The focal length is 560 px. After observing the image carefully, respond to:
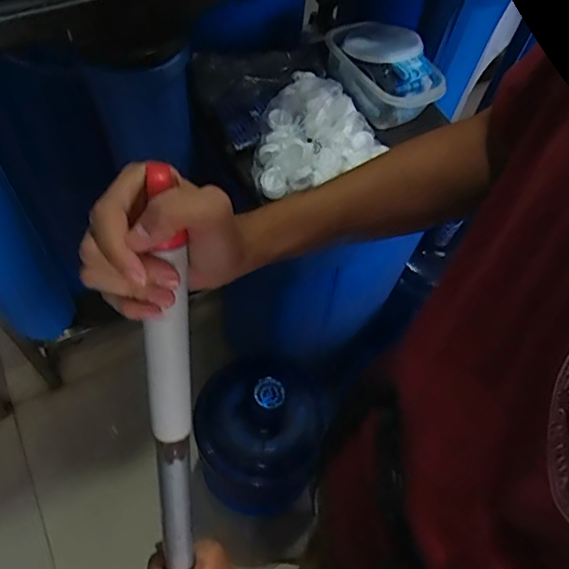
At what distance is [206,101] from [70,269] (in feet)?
1.072

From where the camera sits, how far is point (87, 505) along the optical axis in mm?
1302

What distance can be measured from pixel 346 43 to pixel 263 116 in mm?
156

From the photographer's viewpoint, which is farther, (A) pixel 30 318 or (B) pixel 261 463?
(B) pixel 261 463

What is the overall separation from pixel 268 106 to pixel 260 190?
122 mm

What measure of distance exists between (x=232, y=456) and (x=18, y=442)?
0.623 m

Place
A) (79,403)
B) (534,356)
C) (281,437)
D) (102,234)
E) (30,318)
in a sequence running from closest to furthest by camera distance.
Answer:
(534,356) → (102,234) → (30,318) → (281,437) → (79,403)

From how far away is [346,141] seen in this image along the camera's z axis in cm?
72.4

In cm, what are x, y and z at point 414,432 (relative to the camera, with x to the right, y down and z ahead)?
(8.7, 9.8, 37.1)

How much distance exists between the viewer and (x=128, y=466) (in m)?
1.356

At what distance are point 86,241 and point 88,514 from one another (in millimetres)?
1197

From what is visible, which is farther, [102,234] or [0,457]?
[0,457]

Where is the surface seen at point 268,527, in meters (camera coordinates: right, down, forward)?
(-0.037, 0.543, 1.246)

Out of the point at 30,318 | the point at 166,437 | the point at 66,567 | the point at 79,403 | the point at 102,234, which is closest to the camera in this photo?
the point at 102,234

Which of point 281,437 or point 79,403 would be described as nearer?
point 281,437

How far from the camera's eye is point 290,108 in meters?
0.742

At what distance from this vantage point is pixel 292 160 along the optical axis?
716 millimetres

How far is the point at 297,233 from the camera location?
37.9 cm

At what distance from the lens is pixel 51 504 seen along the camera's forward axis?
1.274 m

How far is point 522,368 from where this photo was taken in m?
0.263

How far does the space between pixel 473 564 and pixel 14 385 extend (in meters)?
1.319

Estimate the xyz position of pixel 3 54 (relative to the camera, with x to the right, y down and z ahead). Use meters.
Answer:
(-0.268, -0.219, 0.526)

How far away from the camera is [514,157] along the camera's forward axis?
0.362 m
